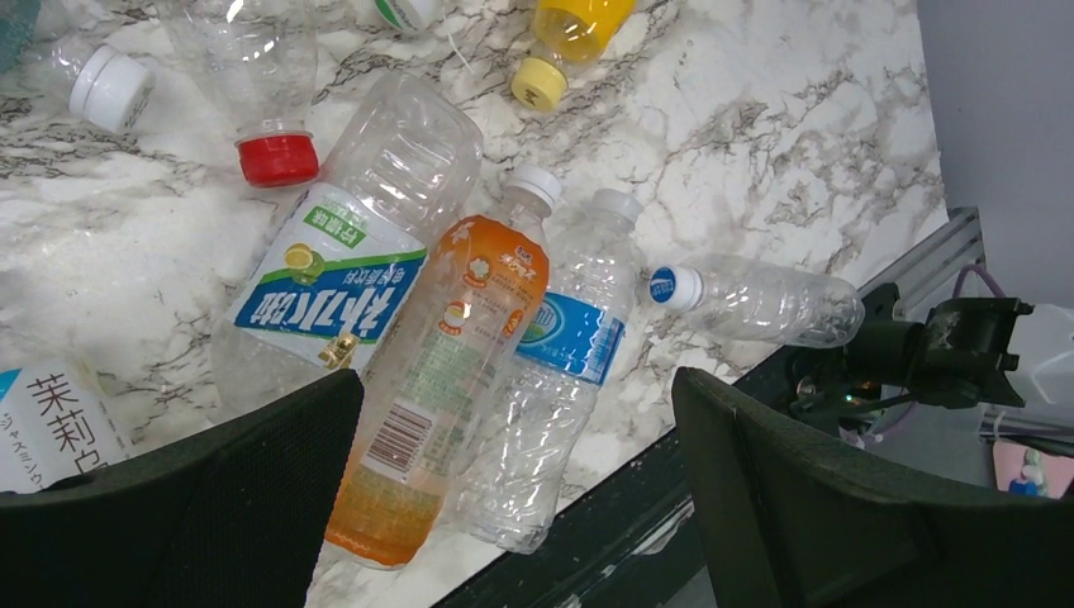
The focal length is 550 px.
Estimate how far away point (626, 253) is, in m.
0.375
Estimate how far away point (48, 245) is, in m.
0.233
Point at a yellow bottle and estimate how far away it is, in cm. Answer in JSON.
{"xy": [575, 47], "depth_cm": 32.4}
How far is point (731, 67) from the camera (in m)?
0.451
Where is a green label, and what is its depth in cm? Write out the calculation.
Position in the image: (322, 218)
Edge pixels: (309, 212), (360, 240)
Size in the image = sqrt((360 - 309)^2 + (240 - 212)^2) = 58 px
Real size: about 2.4 cm
Distance = focal length * real size / size in the image = 550 * 2.4 / 58 = 22.8 cm
